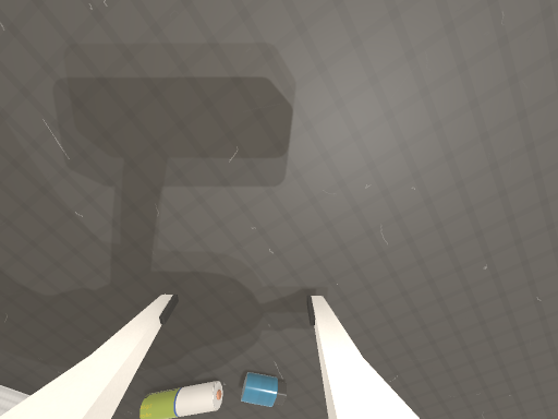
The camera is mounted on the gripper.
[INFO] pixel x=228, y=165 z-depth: 9.2 cm.
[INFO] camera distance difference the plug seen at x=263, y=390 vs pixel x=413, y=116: 4.4 cm.
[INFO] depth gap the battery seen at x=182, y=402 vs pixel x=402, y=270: 2.2 cm.
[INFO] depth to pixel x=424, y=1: 7.2 cm.
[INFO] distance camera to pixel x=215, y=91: 8.2 cm.
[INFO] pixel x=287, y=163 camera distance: 9.1 cm.
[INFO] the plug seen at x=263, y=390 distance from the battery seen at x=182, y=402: 5.1 cm.
